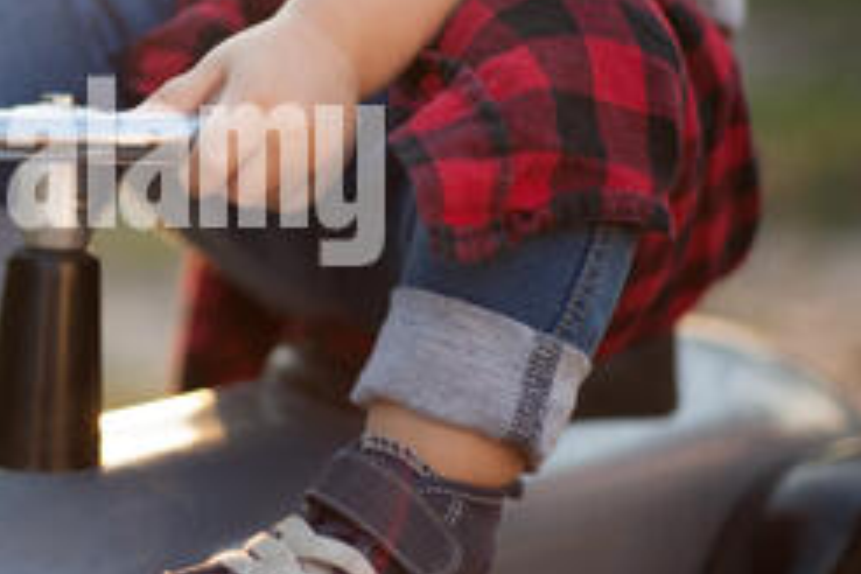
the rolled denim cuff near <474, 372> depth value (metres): 0.776
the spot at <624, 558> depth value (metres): 1.013
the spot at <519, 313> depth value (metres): 0.782
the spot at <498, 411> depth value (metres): 0.773
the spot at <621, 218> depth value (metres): 0.786
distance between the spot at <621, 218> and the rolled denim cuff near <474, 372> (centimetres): 7.1
